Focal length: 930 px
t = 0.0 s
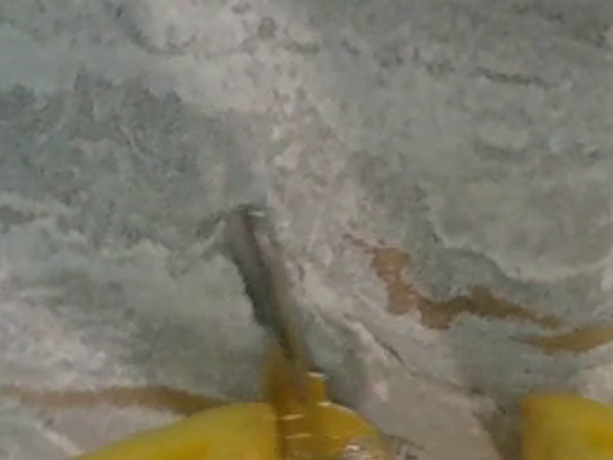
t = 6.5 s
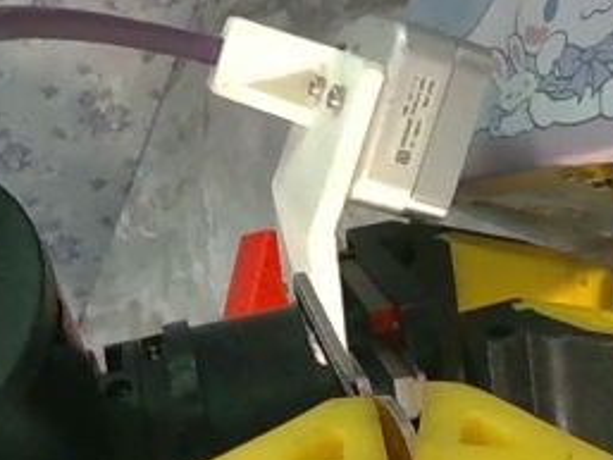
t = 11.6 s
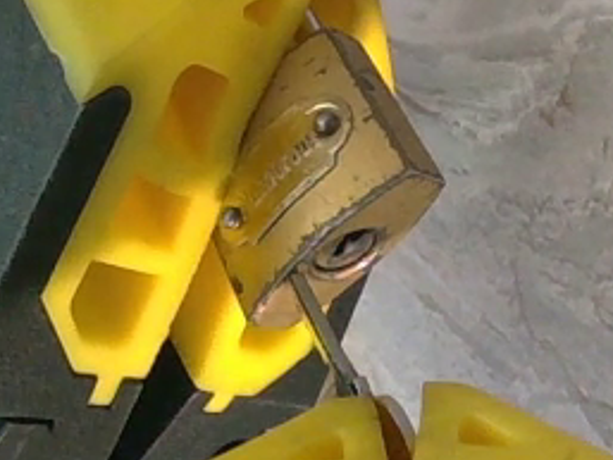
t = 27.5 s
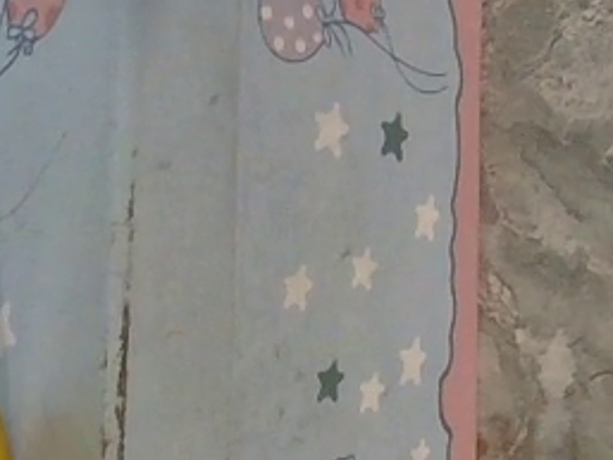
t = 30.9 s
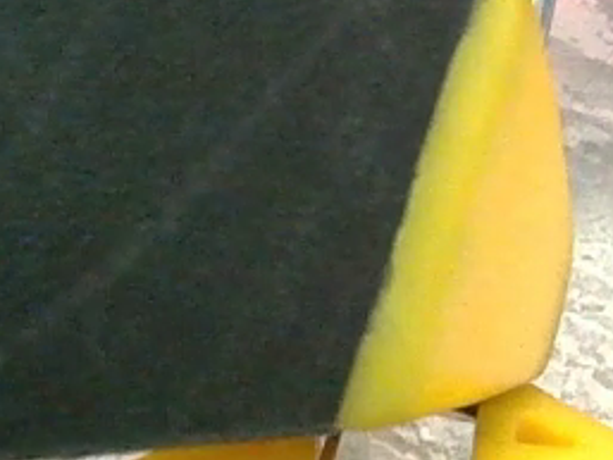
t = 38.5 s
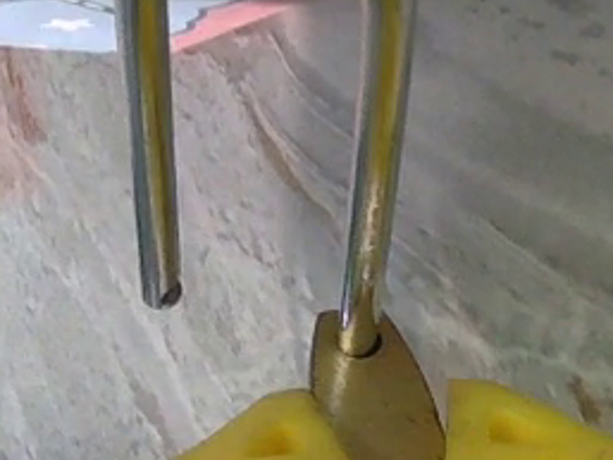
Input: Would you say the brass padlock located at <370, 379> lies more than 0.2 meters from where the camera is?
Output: No.
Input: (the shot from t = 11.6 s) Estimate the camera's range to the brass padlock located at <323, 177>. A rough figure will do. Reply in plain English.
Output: The brass padlock located at <323, 177> lies at roughly 0.11 meters from the camera.
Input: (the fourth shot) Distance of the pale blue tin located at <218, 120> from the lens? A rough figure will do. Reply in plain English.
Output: From where the picture was taken, the pale blue tin located at <218, 120> is about 0.10 meters away.
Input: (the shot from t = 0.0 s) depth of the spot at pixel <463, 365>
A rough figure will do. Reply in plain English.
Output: From the lens, the spot at pixel <463, 365> is about 0.10 meters away.
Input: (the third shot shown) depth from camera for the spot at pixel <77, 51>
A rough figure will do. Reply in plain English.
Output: The spot at pixel <77, 51> is at a depth of 0.11 meters.
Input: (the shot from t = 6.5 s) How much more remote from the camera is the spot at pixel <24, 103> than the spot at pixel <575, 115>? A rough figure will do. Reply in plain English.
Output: Relative to the camera, the spot at pixel <24, 103> is deeper than the spot at pixel <575, 115> by 0.55 meters.
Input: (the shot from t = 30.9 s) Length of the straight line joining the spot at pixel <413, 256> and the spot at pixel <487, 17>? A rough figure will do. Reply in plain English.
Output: Taking depth into account, the spot at pixel <413, 256> and the spot at pixel <487, 17> are 0.02 meters apart.
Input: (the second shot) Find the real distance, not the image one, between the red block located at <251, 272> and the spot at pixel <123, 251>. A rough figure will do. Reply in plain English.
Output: A straight line from the red block located at <251, 272> to the spot at pixel <123, 251> would be 0.30 meters long.
